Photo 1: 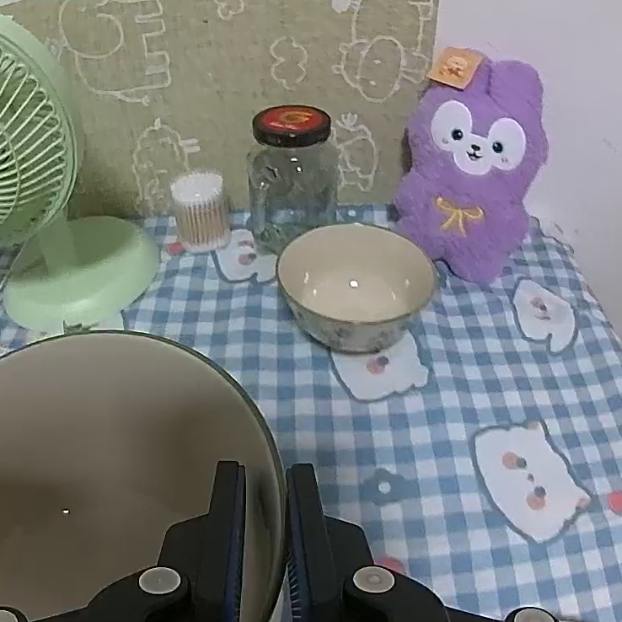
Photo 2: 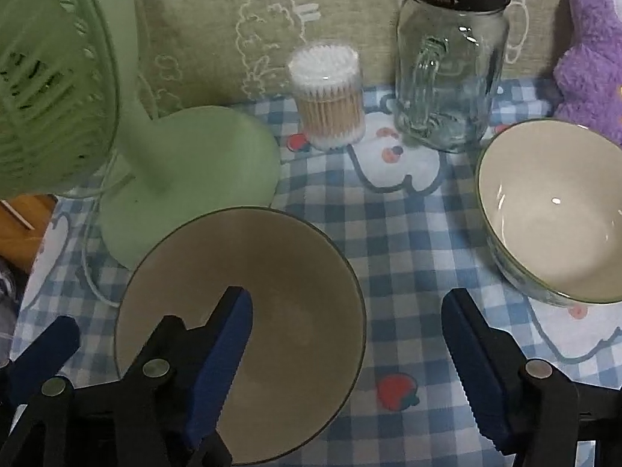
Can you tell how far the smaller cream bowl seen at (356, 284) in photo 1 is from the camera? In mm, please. About 445 mm
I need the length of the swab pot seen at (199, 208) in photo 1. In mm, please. About 84 mm
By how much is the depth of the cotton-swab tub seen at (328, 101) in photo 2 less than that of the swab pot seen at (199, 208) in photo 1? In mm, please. 229 mm
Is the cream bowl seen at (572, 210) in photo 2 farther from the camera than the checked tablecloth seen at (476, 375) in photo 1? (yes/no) No
